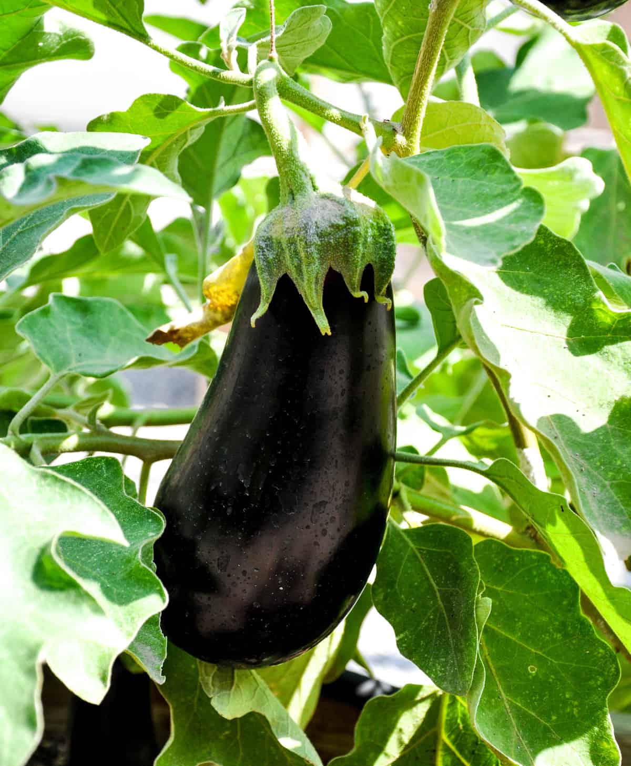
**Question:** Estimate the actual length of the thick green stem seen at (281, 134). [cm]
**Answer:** 5.5

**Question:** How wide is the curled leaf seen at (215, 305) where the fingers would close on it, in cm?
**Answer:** 2.0

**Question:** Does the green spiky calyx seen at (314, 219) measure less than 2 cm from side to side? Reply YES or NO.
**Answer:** NO

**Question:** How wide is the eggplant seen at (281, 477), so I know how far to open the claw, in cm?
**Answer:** 9.0

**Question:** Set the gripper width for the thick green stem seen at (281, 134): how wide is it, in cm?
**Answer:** 1.1

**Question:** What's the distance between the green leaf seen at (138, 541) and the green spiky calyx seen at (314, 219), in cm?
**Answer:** 14.1

